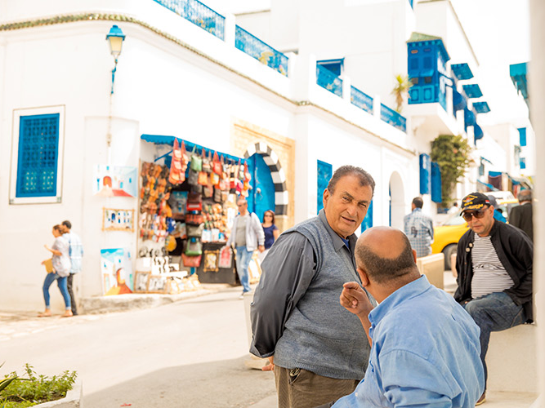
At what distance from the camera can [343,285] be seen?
2.57 metres

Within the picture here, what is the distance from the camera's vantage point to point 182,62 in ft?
39.5

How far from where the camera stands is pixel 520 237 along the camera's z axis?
4.67 metres

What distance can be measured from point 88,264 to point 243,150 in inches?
199

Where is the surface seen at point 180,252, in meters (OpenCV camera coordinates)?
(-1.96, 1.04, 12.51)

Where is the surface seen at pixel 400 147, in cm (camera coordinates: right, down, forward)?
(514, -227, 2324)

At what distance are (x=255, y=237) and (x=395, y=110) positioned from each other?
14.7 m

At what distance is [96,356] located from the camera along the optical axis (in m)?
7.03

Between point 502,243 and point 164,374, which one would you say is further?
point 164,374

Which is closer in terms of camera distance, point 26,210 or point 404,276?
point 404,276

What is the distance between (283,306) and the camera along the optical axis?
275 cm

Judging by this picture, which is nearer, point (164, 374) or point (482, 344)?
point (482, 344)

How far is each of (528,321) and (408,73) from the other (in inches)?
785

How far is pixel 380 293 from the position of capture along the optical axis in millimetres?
2036

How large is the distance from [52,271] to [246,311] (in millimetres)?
4698

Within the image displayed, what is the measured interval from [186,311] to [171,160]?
2.97 m

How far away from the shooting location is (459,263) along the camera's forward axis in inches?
203

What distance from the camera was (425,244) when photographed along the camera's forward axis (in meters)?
10.6

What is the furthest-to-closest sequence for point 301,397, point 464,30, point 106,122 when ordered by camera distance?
point 464,30 > point 106,122 > point 301,397

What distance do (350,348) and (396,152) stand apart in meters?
21.3

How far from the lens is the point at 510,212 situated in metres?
9.14

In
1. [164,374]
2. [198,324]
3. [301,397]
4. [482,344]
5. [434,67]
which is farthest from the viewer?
[434,67]

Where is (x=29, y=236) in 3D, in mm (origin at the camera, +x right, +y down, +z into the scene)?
(-4507, 600, 10880)
